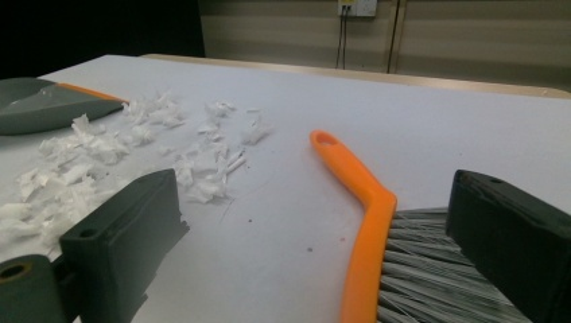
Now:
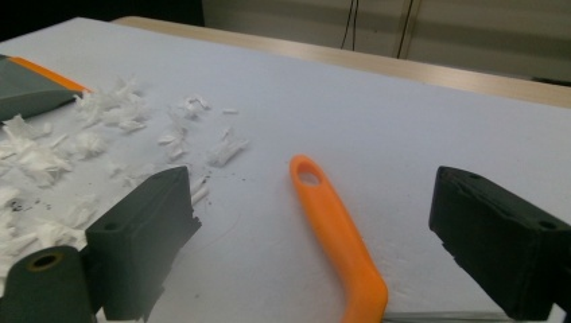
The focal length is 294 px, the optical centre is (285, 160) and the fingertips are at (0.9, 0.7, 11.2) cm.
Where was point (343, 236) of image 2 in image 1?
[359, 175]
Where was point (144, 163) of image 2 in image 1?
[190, 144]
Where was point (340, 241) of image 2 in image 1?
[357, 178]
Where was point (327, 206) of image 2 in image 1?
[344, 158]
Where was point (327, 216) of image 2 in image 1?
[345, 164]
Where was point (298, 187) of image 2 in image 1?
[318, 148]
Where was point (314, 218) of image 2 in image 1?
[334, 165]
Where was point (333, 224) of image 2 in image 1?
[350, 168]
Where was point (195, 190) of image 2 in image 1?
[234, 160]
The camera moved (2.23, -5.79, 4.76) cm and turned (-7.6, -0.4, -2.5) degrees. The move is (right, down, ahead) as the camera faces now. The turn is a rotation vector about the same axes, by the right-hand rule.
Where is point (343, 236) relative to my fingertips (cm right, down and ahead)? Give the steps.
Same point in image 1: (359, 175)
Lens distortion: small
Corrected for the turn = (359, 175) rotated by (7.6, 0.4, 2.5) degrees = (361, 139)
Disparity in y = 139 − 236 = -97 px
Pixels from centre = 139 − 160 = -21 px
Depth = (focal length × move down − pixels from centre × move ahead) / disparity = (294 × (-5.79) − (-21) × 4.76) / (-97) = (-1702.26 − (-99.96)) / (-97) = -1602.3 / (-97) = 16.5 cm
Right of the camera = (x − centre x) × depth / focal length = (343 − 285) × 16.5 / 294 = 3.3 cm
Down from the camera = (y − centre y) × depth / focal length = (236 − 160) × 16.5 / 294 = 4.3 cm
Offset = (right, down, depth) − fingertips = (3.3, 4.3, 16.5) − (0.9, 0.7, 11.2) = (2.4, 3.6, 5.3) cm
Between the fingers? no
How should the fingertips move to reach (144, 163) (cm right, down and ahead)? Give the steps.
Same point in image 1: (190, 144)
Lens distortion: small
Corrected for the turn = (190, 144) rotated by (7.6, 0.4, 2.5) degrees = (192, 100)
Disparity in y = 100 − 163 = -63 px
Pixels from centre = 100 − 160 = -60 px
Depth = (focal length × move down − pixels from centre × move ahead) / disparity = (294 × (-5.79) − (-60) × 4.76) / (-63) = (-1702.26 − (-285.6)) / (-63) = -1416.66 / (-63) = 22.5 cm
Right of the camera = (x − centre x) × depth / focal length = (144 − 285) × 22.5 / 294 = -10.8 cm
Down from the camera = (y − centre y) × depth / focal length = (163 − 160) × 22.5 / 294 = 0.2 cm
Offset = (right, down, depth) − fingertips = (-10.8, 0.2, 22.5) − (0.9, 0.7, 11.2) = (-11.7, -0.5, 11.3) cm
Between the fingers? no
